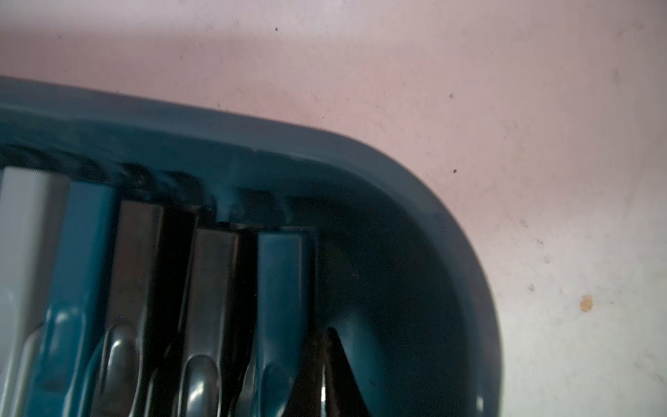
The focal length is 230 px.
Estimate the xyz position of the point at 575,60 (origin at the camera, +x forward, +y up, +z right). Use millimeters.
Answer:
(121, 71, 130)

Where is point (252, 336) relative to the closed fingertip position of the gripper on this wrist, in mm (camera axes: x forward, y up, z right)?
(11, -3, -33)

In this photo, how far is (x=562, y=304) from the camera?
11.7cm

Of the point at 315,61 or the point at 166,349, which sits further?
the point at 315,61

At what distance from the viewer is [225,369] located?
0.092 metres

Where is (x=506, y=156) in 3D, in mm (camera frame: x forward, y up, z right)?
(121, 25, 95)

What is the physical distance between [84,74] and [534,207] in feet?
0.865

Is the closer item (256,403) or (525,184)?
(256,403)

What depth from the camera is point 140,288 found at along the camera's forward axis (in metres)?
0.095

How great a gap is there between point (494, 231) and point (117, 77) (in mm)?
227

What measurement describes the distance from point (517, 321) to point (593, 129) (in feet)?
0.325

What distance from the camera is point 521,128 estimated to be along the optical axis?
0.121 m

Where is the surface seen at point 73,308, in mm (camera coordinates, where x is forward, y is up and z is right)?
(98, -39, -105)

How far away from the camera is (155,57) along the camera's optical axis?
13.7 centimetres

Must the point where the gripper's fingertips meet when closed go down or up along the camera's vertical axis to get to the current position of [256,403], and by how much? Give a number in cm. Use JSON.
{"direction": "down", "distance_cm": 2.2}

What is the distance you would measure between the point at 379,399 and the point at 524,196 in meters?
0.120

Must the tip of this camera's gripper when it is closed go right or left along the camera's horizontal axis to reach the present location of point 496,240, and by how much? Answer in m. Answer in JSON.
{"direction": "right", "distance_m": 0.088}

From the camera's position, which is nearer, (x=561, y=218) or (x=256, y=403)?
(x=256, y=403)

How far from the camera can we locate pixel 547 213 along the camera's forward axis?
11.9cm

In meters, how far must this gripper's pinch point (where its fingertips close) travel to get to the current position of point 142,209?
0.091

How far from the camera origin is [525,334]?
0.118 m

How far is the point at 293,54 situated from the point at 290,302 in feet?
0.399

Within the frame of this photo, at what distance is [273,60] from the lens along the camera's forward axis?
132mm

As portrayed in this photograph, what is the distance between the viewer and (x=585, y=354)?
11.5 cm

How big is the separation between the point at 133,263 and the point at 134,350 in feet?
0.105
